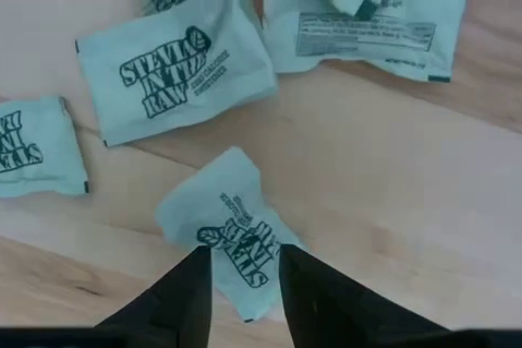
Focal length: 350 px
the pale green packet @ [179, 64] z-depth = 4.3 in.
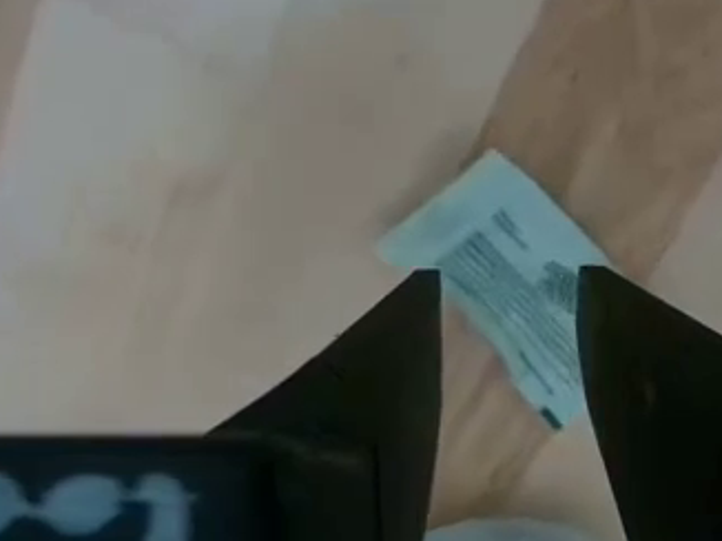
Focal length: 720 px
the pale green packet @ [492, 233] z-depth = 5.9 in.
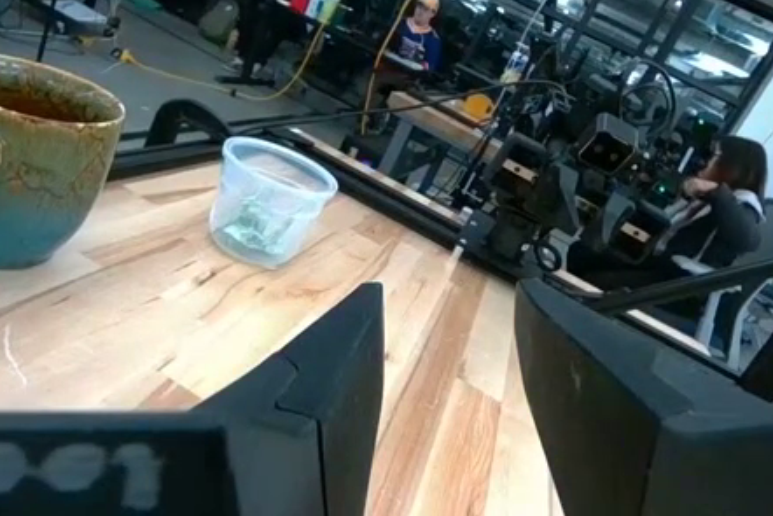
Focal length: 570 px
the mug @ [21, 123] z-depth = 11.8 in.
